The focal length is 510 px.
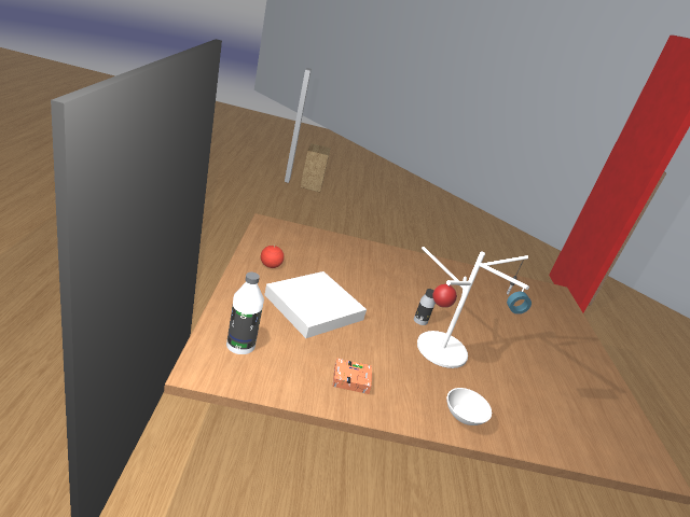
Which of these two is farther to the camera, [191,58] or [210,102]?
[210,102]

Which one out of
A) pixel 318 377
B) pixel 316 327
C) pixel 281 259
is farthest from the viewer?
pixel 281 259

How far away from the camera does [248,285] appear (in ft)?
3.705

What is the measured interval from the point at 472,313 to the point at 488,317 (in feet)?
0.176

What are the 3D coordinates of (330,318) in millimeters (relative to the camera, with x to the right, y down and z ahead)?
(-38, 157, 1337)

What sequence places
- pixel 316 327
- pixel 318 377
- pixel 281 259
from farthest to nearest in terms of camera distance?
pixel 281 259
pixel 316 327
pixel 318 377

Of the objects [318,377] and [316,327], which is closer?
[318,377]

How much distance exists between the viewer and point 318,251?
1711 millimetres

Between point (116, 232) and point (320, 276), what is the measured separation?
0.590 metres

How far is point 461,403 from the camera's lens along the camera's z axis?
1.220 m

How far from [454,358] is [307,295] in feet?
1.402

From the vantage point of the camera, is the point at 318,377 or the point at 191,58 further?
the point at 191,58

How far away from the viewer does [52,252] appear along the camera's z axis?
97.81 inches

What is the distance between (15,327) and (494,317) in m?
1.814

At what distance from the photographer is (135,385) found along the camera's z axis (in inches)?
59.71

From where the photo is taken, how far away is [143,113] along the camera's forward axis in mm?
1106

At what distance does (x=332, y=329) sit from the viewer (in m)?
1.356

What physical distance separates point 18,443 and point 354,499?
108.2 cm

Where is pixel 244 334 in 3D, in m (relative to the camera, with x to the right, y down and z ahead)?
(-0.231, 0.174, 1.168)

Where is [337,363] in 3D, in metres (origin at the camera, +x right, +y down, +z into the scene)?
(-0.017, 0.249, 1.210)

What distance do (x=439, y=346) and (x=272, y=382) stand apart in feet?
1.591

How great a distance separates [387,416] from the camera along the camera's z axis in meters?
1.136

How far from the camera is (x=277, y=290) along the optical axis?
1.391 meters
